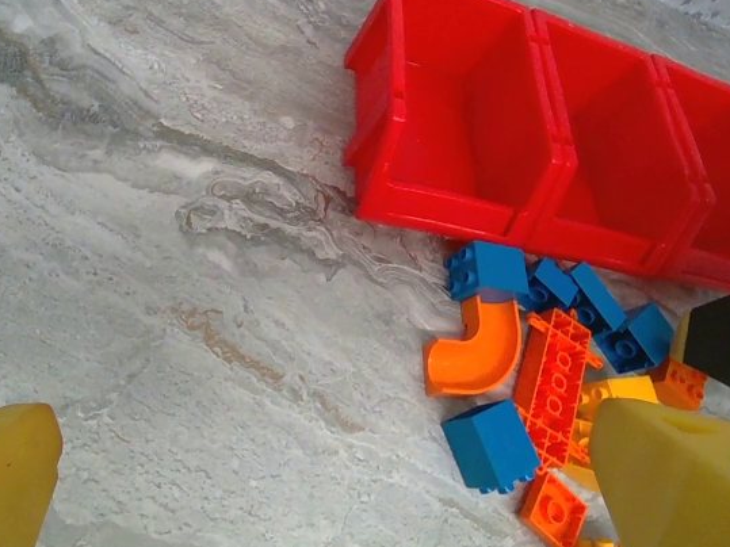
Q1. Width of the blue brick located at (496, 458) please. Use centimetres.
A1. 4.2

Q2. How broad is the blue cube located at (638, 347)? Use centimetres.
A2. 3.5

